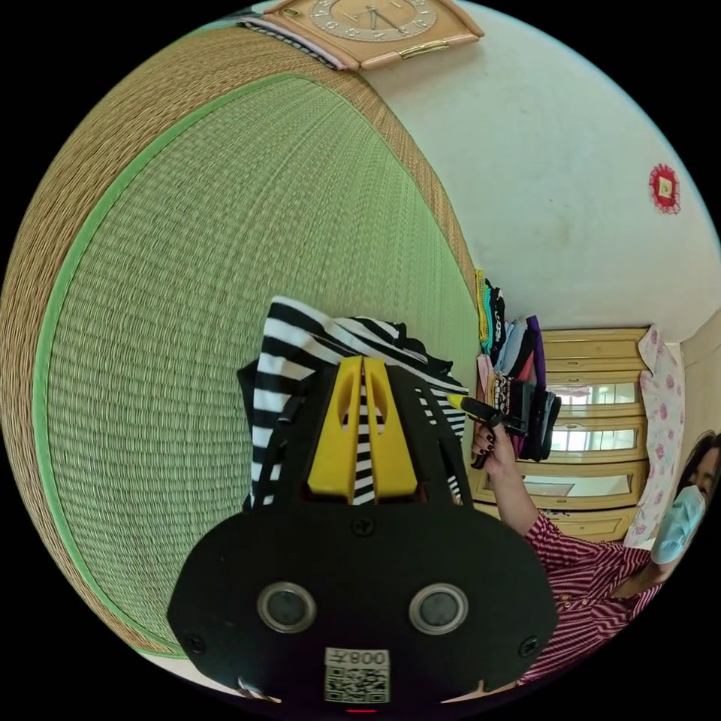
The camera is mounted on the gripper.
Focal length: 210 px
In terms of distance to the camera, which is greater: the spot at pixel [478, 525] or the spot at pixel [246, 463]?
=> the spot at pixel [246, 463]
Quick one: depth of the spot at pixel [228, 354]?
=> 4.9 inches
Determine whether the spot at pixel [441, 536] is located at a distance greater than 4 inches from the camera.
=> no
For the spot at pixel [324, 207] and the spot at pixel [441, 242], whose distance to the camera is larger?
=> the spot at pixel [441, 242]
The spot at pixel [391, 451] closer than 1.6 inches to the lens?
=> no
